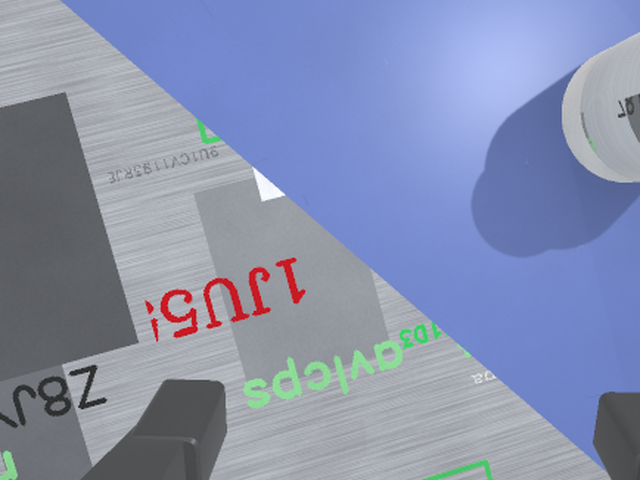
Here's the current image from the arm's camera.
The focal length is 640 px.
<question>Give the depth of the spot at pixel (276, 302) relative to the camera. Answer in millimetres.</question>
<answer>Around 212 millimetres</answer>
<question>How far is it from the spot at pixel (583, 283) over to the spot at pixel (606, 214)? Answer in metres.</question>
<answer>Around 0.025 metres</answer>
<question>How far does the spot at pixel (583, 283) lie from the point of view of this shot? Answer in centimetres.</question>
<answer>Around 21.4 centimetres</answer>
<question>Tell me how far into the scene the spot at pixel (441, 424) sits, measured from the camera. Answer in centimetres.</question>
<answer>Around 21.6 centimetres</answer>
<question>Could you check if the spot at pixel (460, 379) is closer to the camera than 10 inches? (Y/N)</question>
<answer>Y</answer>
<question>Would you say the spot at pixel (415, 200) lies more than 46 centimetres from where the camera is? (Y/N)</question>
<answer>N</answer>
